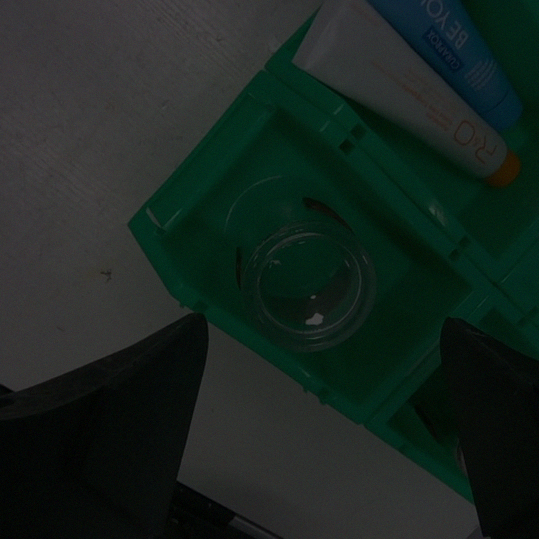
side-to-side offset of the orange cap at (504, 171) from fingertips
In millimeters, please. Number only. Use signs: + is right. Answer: 120
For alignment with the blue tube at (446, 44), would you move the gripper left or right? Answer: right
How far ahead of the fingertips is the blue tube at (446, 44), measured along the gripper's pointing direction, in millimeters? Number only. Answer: 175
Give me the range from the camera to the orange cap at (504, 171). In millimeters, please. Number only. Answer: 297
